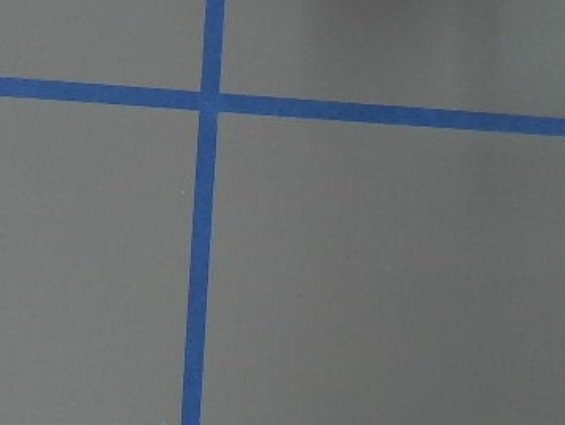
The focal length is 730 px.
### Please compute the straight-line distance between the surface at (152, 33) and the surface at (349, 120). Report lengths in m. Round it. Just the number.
0.11

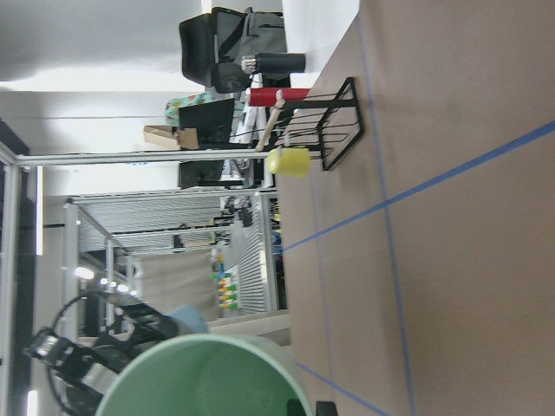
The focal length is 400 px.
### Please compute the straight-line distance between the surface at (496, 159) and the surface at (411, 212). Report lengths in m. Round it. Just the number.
0.20

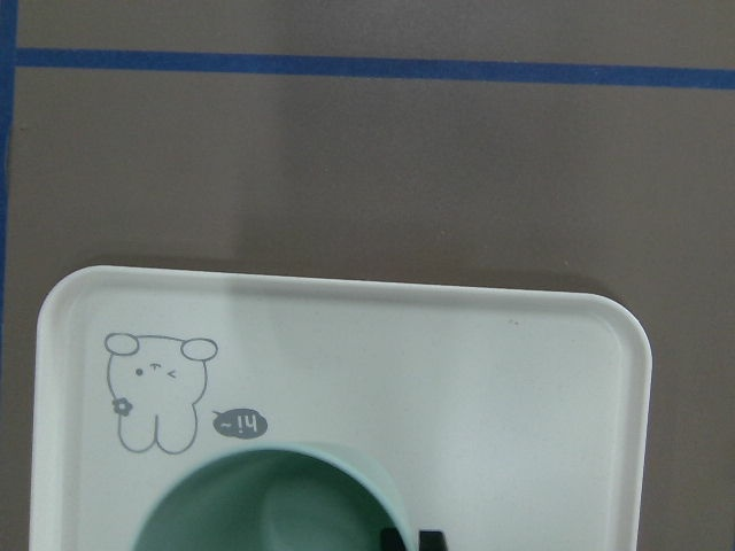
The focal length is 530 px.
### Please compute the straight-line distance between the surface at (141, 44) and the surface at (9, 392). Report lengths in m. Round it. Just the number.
0.20

